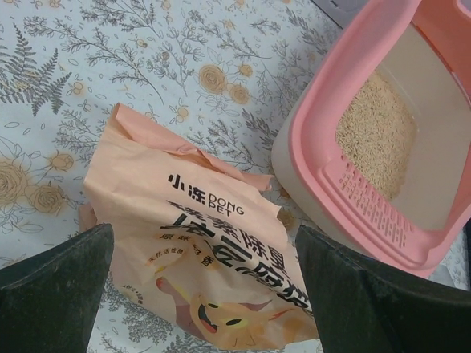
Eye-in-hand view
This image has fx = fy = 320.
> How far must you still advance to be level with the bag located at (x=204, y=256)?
The bag located at (x=204, y=256) is 2.3 centimetres ahead.
